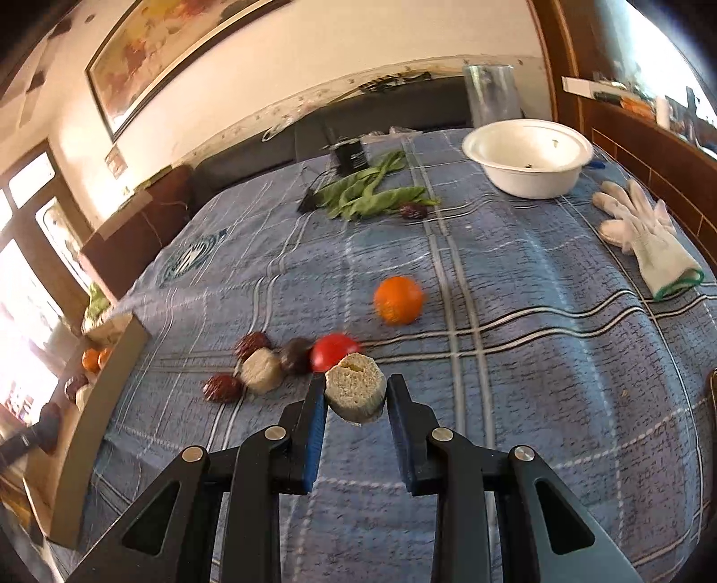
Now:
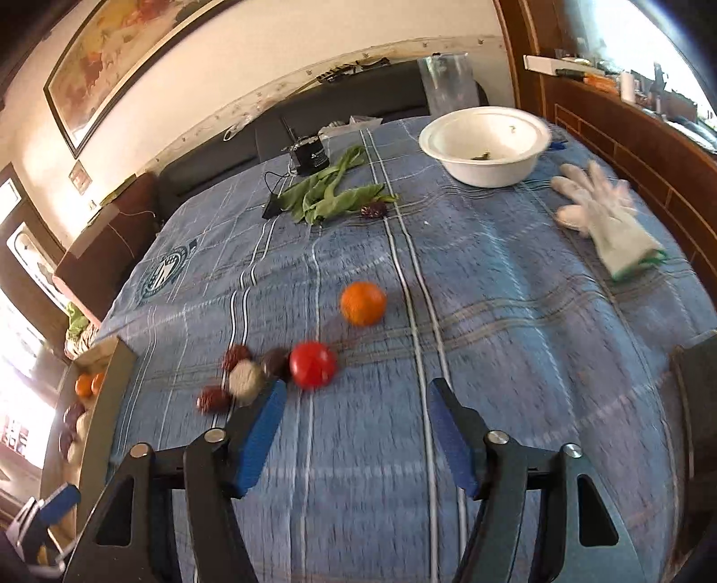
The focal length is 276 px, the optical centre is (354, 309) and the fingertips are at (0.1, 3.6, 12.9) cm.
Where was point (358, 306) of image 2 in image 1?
[392, 304]
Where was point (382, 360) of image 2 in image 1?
[415, 362]
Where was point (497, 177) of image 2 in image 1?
[540, 188]
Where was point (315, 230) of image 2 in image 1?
[351, 226]
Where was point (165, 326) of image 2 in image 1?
[182, 309]
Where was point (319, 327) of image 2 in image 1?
[348, 322]
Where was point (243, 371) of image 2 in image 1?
[258, 360]
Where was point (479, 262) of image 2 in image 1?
[522, 268]
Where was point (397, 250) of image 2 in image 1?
[437, 250]
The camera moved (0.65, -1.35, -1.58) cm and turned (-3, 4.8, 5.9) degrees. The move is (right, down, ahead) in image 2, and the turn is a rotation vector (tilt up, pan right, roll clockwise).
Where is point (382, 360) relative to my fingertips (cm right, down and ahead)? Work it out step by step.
Match in image 1: (415, 362)
Lens distortion: small
With the camera's turn undone = (415, 362) rotated by (3, -4.8, -5.9) degrees = (395, 341)
Disparity in y = 341 − 360 = -19 px
Pixels from centre = 341 − 309 = 32 px
Depth = (focal length × move down − pixels from centre × move ahead) ÷ disparity = (276 × (-1.35) − 32 × (-1.58)) ÷ (-19) = (-372.6 − (-50.56)) ÷ (-19) = -322.04 ÷ (-19) = 16.9 cm
Right of the camera = (x − centre x) × depth ÷ focal length = (382 − 354) × 16.9 ÷ 276 = 1.7 cm
Down from the camera = (y − centre y) × depth ÷ focal length = (360 − 309) × 16.9 ÷ 276 = 3.1 cm
From the fingertips = (right, down, depth) − fingertips = (1.7, 3.1, 16.9) − (0.1, 3.6, 12.9) = (1.6, -0.5, 4.0) cm
Between the fingers? no
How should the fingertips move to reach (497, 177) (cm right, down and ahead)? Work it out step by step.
Match in image 1: (540, 188)
Lens distortion: too large to triangulate
Depth by eye ≈ 22.4 cm
Right of the camera ≈ 14.2 cm
Down from the camera ≈ -13.1 cm
From the fingertips = (right, down, depth) − fingertips = (14.2, -13.1, 22.4) − (0.1, 3.6, 12.9) = (14.1, -16.7, 9.5) cm
Between the fingers? no
